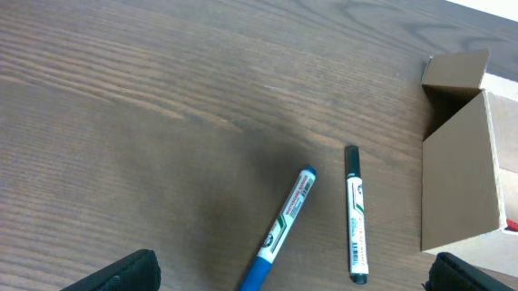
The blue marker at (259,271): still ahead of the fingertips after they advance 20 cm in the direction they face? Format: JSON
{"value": false}
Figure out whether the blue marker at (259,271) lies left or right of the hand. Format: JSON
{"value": "left"}
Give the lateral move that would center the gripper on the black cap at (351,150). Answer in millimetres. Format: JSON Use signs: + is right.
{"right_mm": 64}
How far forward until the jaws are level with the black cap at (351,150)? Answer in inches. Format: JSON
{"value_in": 8.8}
